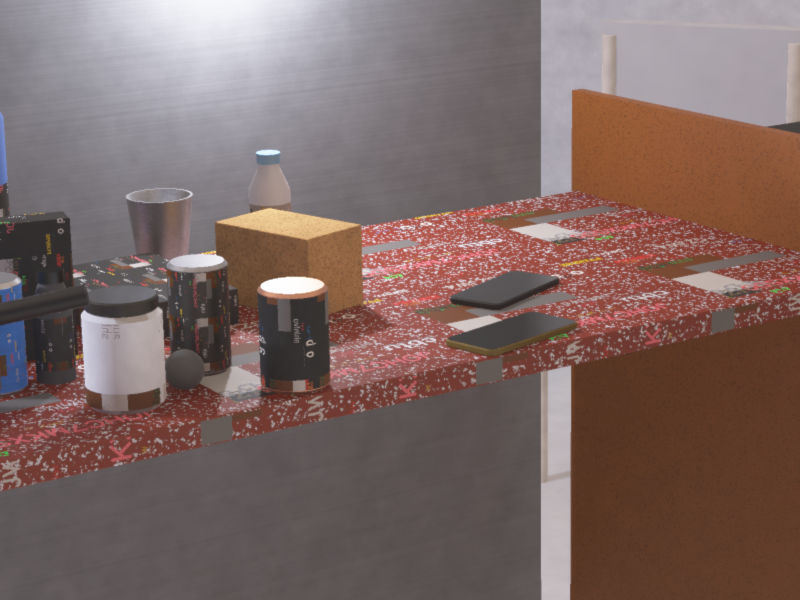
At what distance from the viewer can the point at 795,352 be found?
9.235 feet

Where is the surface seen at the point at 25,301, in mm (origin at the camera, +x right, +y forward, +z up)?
(-370, 2094, -1)

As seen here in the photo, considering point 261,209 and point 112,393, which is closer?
point 112,393

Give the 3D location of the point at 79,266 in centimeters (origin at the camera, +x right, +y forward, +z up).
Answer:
(-39.2, 259.4, 4.1)

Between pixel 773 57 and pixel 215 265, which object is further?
pixel 773 57

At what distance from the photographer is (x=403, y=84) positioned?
308.7 cm

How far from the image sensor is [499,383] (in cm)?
330.4

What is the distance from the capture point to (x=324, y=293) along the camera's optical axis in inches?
87.10

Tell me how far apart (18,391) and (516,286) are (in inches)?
26.12

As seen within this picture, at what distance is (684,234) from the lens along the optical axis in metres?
2.881

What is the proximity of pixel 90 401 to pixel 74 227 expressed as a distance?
708 mm

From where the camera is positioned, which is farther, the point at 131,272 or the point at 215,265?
the point at 131,272

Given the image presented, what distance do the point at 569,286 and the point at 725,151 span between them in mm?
381

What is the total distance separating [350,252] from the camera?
2533mm

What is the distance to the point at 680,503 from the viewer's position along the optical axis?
10.076 feet

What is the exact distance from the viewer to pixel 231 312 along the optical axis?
8.138 feet

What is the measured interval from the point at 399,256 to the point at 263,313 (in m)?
0.602
